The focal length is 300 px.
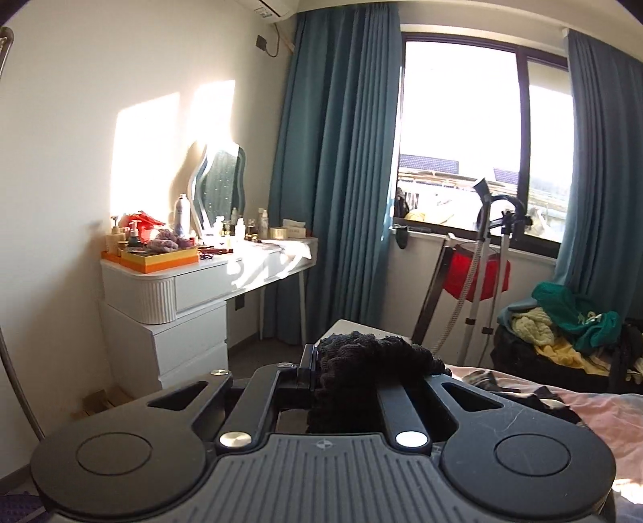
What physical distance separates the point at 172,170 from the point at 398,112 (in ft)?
4.38

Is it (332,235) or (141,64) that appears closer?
(141,64)

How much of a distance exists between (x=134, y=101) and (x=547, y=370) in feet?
7.00

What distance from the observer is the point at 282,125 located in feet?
5.90

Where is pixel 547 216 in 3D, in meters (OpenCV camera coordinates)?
(1.399, -0.409, 1.477)

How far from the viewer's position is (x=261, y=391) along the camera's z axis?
83mm

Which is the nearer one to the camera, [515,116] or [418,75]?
[515,116]

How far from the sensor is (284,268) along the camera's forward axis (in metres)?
1.52

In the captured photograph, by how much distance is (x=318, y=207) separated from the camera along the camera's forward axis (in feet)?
6.06

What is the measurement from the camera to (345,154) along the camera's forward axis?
5.654 ft

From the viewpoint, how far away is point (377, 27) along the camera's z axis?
1.42 m

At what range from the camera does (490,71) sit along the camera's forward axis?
4.651 feet

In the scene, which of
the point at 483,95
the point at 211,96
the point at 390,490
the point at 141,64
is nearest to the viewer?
the point at 390,490

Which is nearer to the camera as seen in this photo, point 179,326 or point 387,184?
point 179,326

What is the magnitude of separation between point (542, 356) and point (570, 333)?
10.43 inches

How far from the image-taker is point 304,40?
1.60 metres

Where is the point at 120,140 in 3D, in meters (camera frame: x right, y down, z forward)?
(-0.820, -0.565, 0.898)

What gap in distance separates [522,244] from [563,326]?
1.984 ft

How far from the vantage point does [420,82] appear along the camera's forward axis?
5.441ft

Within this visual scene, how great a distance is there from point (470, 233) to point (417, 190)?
0.46m

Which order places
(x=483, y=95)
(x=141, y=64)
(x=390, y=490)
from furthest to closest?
(x=483, y=95) > (x=141, y=64) > (x=390, y=490)

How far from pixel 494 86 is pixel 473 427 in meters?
2.19

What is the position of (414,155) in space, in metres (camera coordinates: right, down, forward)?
(0.594, -0.835, 1.820)
